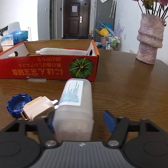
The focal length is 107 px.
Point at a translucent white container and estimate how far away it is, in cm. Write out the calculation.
Location: (76, 106)
Endpoints: (55, 110), (92, 109)
Span in the image = √((92 - 55)² + (110 - 109)²) = 37 px
True span ≈ 3.9 cm
Distance from the camera = focal length × true span / span in the image = 107 × 3.9 / 37 = 11.3 cm
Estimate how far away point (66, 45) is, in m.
0.43
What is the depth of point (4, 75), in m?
0.27
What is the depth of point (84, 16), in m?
3.84
